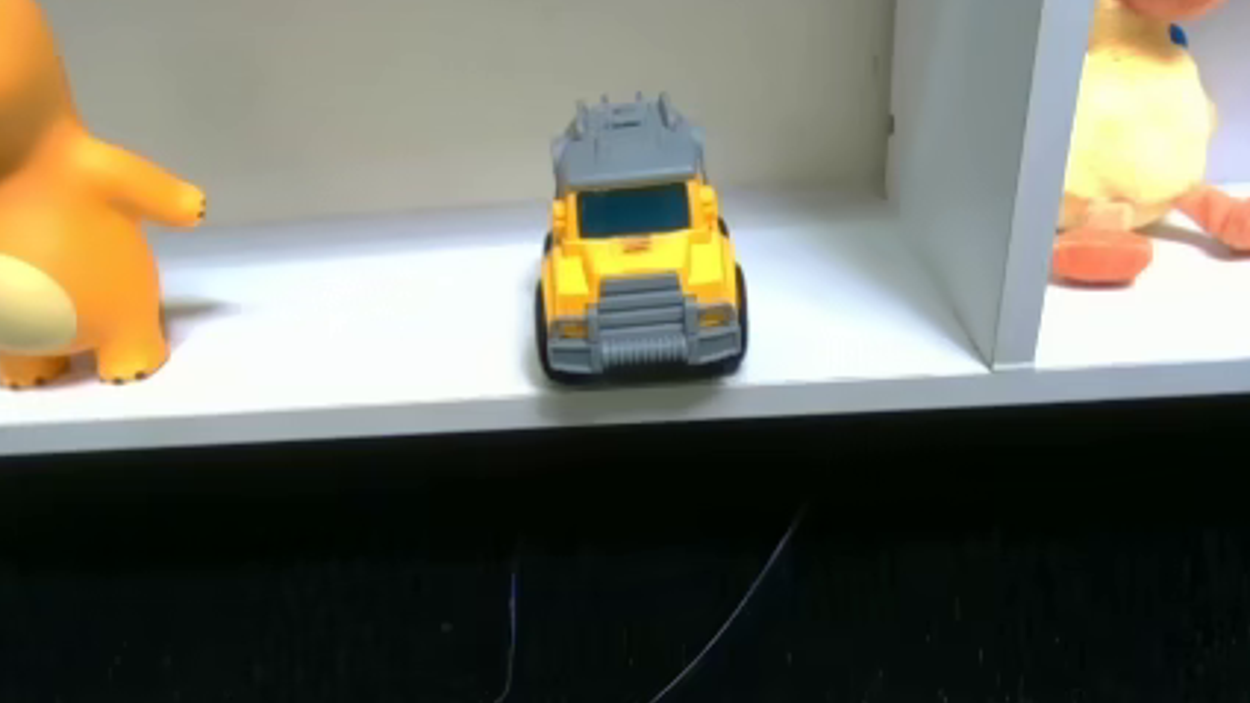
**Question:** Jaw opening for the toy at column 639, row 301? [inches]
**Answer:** 2.1 in, roughly.

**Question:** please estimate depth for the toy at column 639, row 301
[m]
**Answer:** 0.265 m from the camera.

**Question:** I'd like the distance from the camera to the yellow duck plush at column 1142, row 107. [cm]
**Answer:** The depth is 31.9 cm.

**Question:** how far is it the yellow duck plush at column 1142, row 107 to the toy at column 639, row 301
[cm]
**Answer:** It comes to 19.6 cm.

